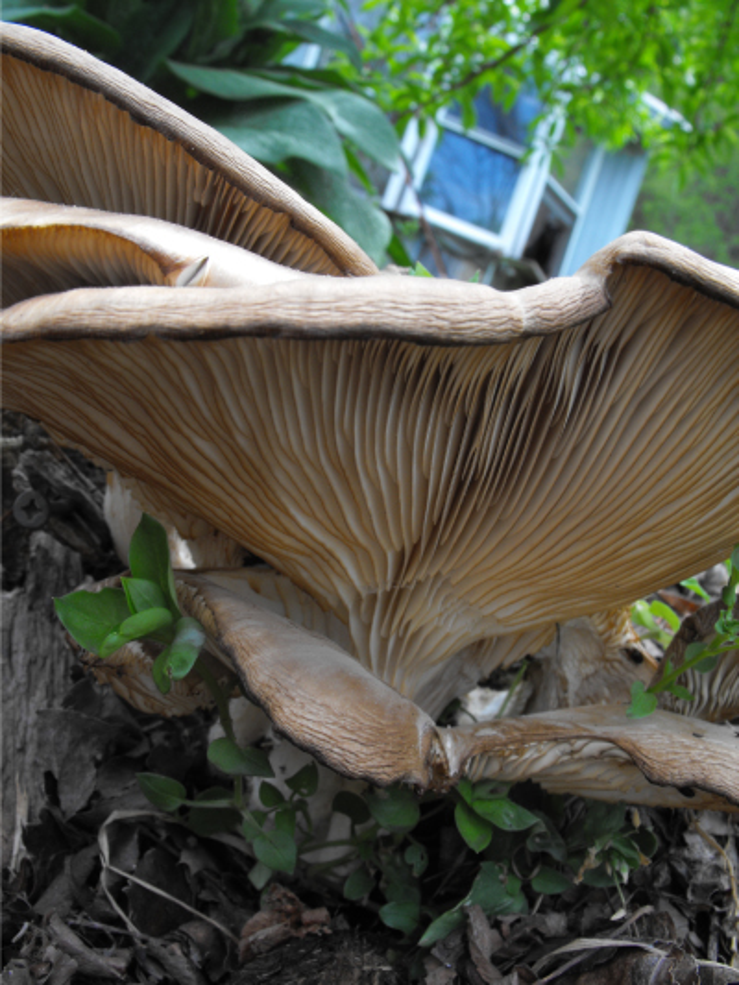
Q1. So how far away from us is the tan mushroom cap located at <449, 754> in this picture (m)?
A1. The range from the camera to the tan mushroom cap located at <449, 754> is 0.214 m.

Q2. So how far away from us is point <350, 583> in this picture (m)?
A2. The range from the camera to point <350, 583> is 0.235 m.

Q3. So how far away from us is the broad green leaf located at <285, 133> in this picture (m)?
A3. The range from the camera to the broad green leaf located at <285, 133> is 0.454 m.

